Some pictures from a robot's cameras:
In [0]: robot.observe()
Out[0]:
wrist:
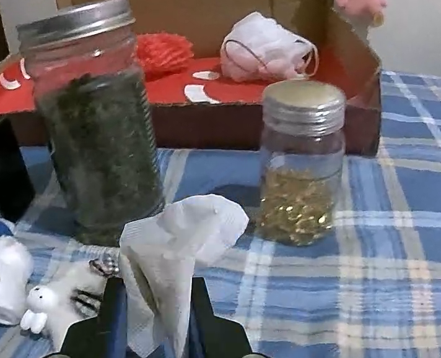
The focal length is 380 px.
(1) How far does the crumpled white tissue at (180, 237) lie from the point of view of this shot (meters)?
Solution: Somewhere near 0.117 meters.
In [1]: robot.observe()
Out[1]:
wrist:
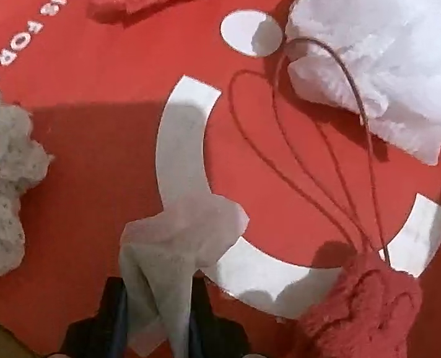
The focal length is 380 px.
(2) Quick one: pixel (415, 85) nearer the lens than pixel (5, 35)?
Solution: Yes
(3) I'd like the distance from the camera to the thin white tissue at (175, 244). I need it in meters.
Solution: I'd say 0.117 meters.
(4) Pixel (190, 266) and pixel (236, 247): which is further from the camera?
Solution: Pixel (236, 247), it's more distant.
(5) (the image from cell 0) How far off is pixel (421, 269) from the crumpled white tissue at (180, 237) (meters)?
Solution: My estimate is 0.136 meters.
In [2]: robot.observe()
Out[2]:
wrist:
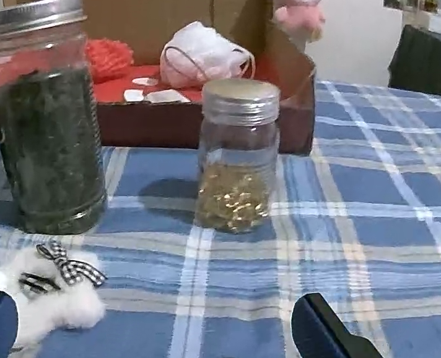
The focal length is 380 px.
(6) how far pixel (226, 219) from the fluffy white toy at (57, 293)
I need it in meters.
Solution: Just about 0.101 meters.
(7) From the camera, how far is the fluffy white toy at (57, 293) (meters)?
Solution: Depth: 0.152 meters.
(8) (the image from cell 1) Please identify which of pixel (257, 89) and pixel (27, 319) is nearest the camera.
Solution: Pretty sure it's pixel (27, 319).
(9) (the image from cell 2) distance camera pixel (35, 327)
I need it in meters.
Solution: Pixel (35, 327) sits about 0.136 meters away.
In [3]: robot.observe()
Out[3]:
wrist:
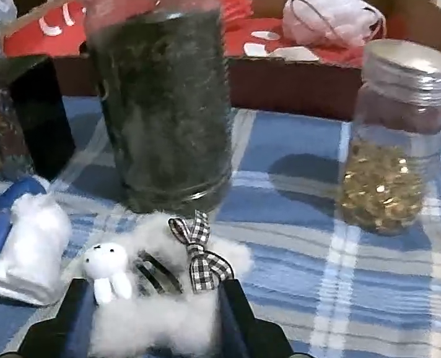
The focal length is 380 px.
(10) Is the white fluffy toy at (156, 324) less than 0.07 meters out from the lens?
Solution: No
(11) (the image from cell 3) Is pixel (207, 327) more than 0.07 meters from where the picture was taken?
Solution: Yes
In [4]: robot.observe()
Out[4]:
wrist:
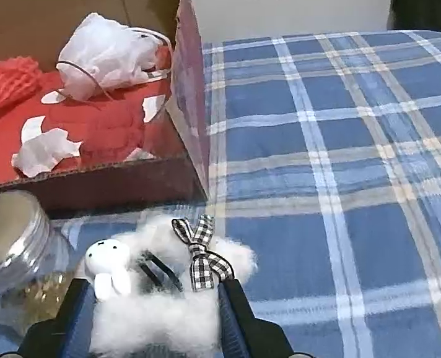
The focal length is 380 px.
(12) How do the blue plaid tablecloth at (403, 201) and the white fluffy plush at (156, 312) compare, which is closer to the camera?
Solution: That would be the white fluffy plush.
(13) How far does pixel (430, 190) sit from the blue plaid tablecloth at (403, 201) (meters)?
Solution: They're about 0.021 meters apart.
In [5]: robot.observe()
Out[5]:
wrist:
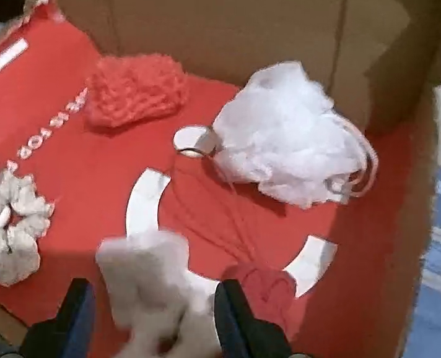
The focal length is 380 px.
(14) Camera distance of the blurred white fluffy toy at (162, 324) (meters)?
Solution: Depth: 0.177 meters.
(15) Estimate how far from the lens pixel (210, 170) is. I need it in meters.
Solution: Its depth is about 0.270 meters.
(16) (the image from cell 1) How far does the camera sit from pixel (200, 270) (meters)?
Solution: Estimated at 0.141 meters.
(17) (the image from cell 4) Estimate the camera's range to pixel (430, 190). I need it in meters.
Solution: Roughly 0.204 meters from the viewpoint.
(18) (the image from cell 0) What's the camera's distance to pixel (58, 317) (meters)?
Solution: Maybe 0.147 meters.
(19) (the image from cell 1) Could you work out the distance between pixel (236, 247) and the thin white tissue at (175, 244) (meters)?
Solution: Around 0.036 meters, point to point.
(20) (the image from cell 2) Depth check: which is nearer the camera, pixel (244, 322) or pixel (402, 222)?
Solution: The closer one is pixel (244, 322).
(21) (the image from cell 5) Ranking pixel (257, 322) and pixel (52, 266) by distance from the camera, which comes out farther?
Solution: It would be pixel (52, 266).
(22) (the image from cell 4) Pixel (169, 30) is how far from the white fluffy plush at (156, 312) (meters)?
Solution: The distance is about 0.362 meters.
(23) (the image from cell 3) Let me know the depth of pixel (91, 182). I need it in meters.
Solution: Maybe 0.200 meters.
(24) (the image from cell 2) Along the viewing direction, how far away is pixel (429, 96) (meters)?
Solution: I'd estimate 0.483 meters.
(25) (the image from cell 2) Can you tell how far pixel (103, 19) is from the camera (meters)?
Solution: Roughly 0.482 meters from the viewpoint.
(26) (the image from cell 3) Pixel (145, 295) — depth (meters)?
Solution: Estimated at 0.121 meters.
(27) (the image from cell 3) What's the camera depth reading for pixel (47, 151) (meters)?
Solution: Maybe 0.196 meters.
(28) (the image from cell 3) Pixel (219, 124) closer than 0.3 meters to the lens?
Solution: Yes
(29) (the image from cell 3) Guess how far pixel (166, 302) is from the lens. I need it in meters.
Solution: Around 0.116 meters.
